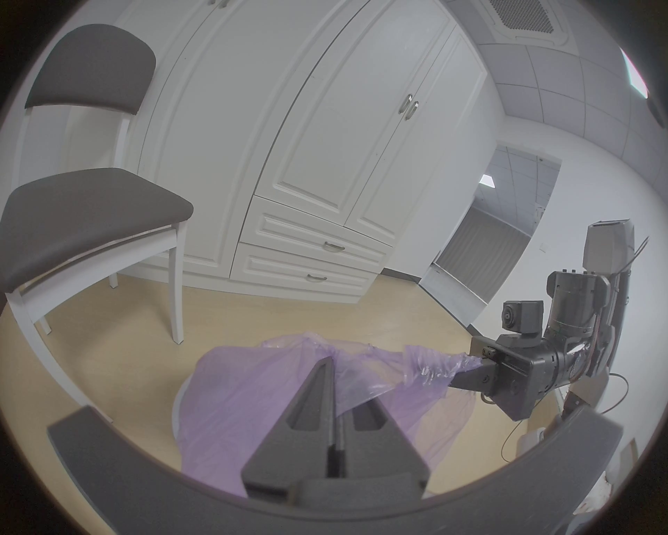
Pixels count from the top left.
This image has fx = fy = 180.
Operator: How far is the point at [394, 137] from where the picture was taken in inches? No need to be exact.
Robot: 25 inches or so.
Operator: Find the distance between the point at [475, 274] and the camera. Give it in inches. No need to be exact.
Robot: Close to 209 inches.
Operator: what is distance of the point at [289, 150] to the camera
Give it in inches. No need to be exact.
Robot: Approximately 21 inches.
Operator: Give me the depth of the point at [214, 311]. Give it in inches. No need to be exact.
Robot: The camera is 24 inches from the point at [214, 311].
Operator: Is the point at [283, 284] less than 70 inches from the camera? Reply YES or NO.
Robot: YES
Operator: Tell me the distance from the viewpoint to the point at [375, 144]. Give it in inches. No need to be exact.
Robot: Approximately 25 inches.
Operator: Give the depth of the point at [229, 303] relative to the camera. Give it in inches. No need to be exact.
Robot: Maybe 27 inches.
